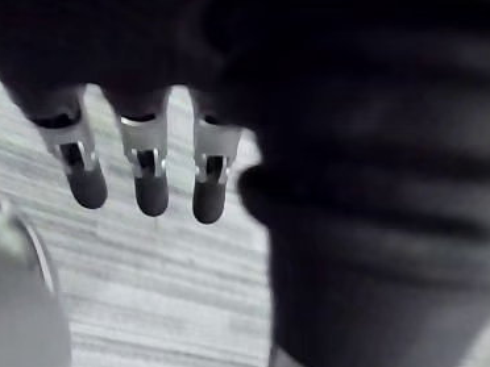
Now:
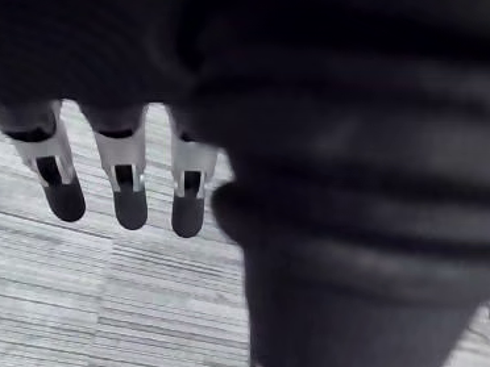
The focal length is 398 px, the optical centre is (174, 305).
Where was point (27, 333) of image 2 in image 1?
hidden
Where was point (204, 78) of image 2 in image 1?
on the gripper
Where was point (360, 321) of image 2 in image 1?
on the gripper
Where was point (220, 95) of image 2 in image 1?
on the gripper
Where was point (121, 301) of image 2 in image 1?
hidden
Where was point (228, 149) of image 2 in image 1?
on the gripper
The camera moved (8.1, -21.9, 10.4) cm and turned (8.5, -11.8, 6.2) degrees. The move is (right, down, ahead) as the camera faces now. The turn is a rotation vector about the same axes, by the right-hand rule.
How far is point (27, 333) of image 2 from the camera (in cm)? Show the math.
Match in image 1: hidden, so can't triangulate
Depth by eye ≈ 52.8 cm
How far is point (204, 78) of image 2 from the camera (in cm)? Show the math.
Match in image 1: it moves with the camera, so can't triangulate
Depth by eye ≈ 5.2 cm
